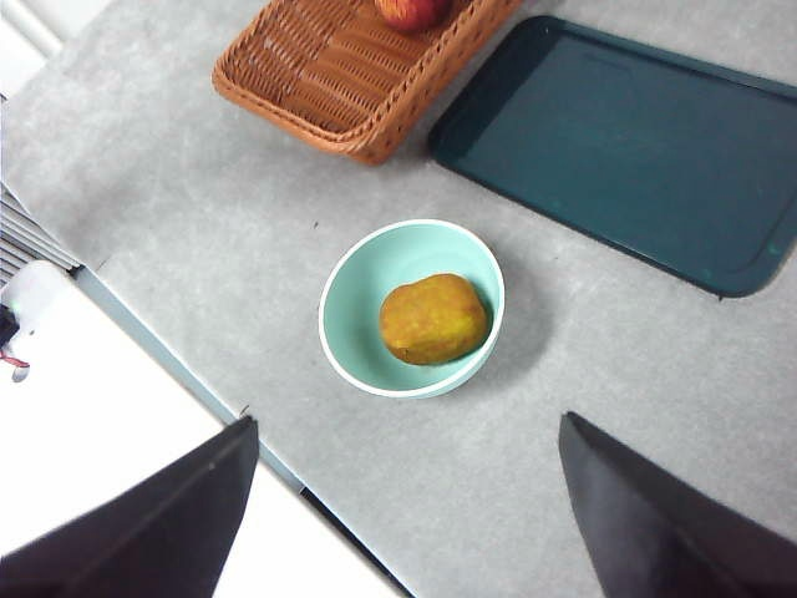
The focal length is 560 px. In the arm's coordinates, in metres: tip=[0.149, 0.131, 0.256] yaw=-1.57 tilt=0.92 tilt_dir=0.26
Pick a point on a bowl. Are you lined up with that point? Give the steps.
Bowl: at (353, 277)
Going straight down, the gripper lands at: (539, 543)
Error right in the picture: about -0.104 m
Error up in the picture: about 0.168 m
Picture right, in the arm's axes = (cos(yaw), sin(yaw)) = (cos(-1.57), sin(-1.57)) = (0.001, -1.000)
Picture up, in the arm's axes = (-sin(yaw), cos(yaw)) = (1.000, 0.001)
Move = error right * picture right + error up * picture up = -0.104 * (0.001, -1.000) + 0.168 * (1.000, 0.001) = (0.168, 0.104) m
Goal = tip + move = (0.149, 0.131) + (0.168, 0.104) = (0.317, 0.235) m
Length of the move = sqrt(0.168^2 + 0.104^2) = 0.198 m
Lined up (within 0.02 m)? 0.198 >= 0.02, so no
